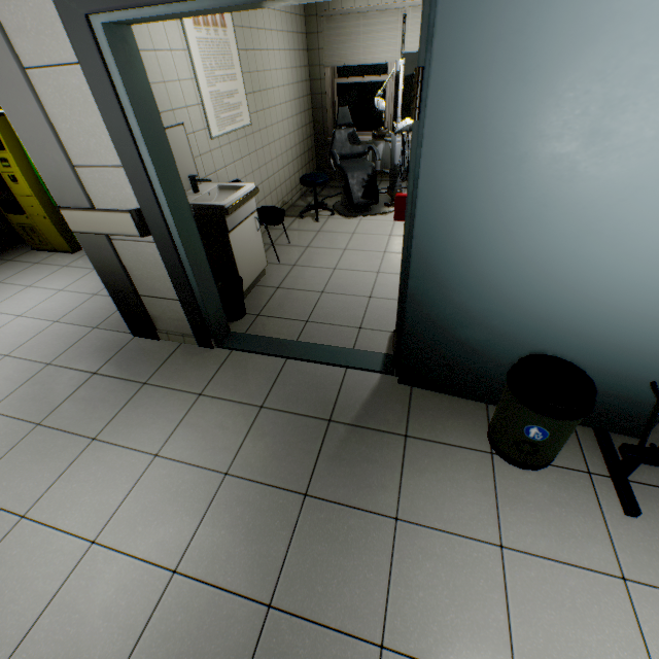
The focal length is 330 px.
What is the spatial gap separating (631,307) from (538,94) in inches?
40.7

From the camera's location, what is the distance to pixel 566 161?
50.2 inches

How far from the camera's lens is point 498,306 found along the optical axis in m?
1.74

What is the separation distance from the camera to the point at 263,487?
1885 millimetres

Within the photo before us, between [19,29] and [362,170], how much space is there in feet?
12.5

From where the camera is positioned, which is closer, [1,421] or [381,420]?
[381,420]

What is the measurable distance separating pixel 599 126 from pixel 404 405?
172cm

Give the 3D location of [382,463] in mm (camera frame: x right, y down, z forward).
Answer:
(314, 795, 1950)

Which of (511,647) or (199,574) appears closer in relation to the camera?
(511,647)

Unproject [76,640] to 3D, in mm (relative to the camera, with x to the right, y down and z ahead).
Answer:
(-1089, 1342, 1420)

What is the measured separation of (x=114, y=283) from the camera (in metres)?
2.65

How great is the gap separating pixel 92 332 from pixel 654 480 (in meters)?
4.32

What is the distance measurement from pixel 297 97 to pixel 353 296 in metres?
3.97

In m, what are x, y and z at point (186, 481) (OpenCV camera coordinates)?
(-0.84, 0.89, 1.94)

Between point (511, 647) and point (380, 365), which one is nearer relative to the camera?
point (511, 647)

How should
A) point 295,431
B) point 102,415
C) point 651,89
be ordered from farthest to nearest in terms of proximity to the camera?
point 102,415 → point 295,431 → point 651,89

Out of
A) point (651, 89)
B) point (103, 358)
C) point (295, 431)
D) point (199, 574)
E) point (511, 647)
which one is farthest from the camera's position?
point (103, 358)

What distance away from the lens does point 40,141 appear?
2006mm

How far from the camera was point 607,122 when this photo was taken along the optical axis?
3.84ft

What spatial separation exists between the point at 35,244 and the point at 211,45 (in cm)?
369

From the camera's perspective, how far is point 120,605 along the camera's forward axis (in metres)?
1.50

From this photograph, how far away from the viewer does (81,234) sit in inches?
94.6

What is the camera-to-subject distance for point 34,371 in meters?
2.76
